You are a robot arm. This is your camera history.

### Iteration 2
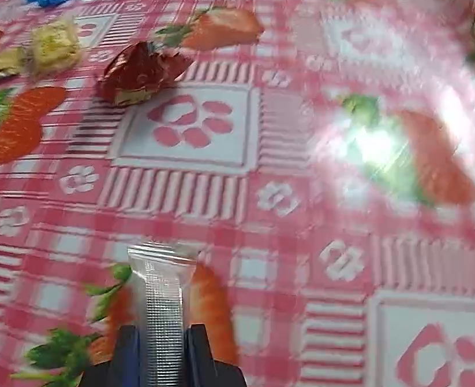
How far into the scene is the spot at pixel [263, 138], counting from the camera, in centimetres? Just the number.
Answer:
18.4
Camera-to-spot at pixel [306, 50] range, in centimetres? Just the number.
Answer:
24.2
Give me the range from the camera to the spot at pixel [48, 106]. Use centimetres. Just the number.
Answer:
20.4

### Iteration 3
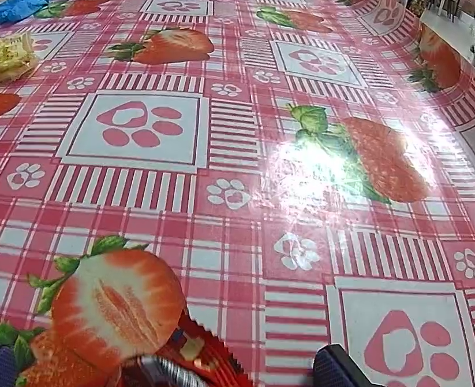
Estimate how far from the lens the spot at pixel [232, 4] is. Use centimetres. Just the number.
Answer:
38.4
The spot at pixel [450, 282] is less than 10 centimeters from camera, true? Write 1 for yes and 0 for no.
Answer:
0

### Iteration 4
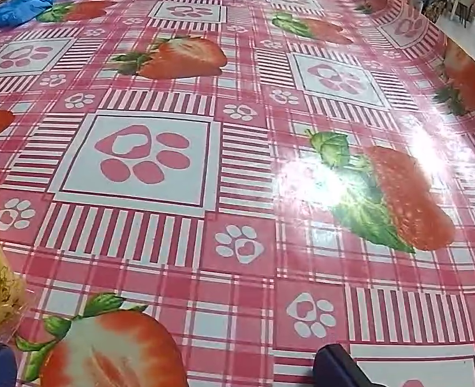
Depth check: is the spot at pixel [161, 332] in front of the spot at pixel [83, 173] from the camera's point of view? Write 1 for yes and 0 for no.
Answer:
1
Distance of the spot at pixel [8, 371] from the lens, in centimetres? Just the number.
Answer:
8.1
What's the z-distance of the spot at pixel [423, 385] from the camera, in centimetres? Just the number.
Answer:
10.9

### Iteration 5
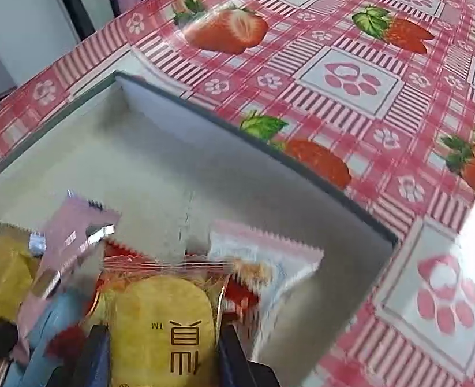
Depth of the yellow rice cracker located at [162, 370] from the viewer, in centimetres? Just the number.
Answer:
9.6
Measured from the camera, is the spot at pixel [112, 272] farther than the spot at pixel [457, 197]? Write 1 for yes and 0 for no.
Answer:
0
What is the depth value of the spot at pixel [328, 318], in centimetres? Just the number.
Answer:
16.1
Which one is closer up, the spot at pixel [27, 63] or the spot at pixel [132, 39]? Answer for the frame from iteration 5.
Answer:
spot at pixel [132, 39]
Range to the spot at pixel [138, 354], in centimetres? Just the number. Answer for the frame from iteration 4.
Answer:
10.3
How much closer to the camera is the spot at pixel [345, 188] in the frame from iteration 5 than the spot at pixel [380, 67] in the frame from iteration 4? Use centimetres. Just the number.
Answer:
9.1
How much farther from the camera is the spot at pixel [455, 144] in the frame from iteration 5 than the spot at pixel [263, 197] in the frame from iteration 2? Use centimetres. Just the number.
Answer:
6.4
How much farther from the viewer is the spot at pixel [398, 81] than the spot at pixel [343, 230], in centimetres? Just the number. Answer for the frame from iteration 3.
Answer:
12.2
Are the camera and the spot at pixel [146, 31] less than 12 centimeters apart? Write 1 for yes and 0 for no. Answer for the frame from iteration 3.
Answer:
0
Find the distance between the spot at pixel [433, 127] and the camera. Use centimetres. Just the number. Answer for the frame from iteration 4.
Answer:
23.5
